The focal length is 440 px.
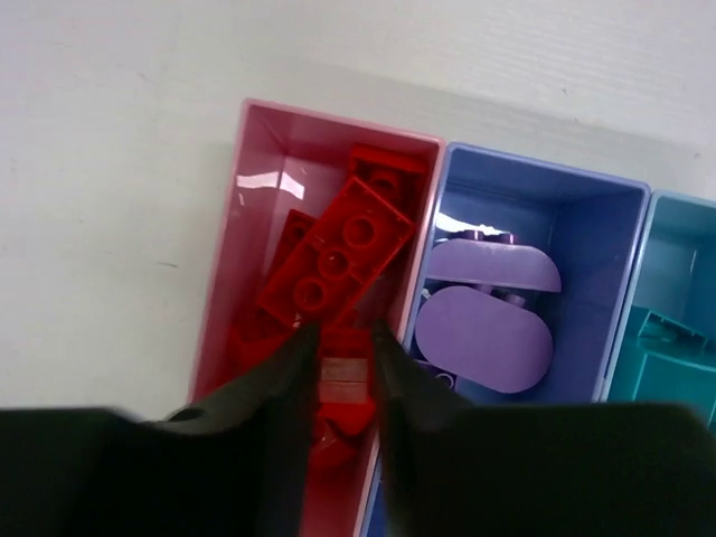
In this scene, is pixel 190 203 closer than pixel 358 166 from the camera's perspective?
No

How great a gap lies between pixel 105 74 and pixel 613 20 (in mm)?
263

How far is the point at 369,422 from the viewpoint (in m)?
0.176

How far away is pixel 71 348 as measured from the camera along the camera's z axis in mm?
236

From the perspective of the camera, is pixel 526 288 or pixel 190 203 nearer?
pixel 526 288

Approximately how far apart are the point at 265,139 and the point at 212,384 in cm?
10.3

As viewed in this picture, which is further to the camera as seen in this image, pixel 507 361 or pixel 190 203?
pixel 190 203

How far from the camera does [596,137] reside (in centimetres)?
22.6

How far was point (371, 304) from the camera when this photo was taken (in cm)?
19.4

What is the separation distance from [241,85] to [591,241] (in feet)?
0.603

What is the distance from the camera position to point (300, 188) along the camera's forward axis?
0.741 feet

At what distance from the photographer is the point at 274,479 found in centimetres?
8.1

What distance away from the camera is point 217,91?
228mm

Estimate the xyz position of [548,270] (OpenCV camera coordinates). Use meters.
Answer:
(0.083, -0.001, 0.193)

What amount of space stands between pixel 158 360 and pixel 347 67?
0.183 metres

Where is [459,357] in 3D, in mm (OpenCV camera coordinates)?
(44, 38, 195)

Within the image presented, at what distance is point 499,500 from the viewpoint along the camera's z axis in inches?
1.20
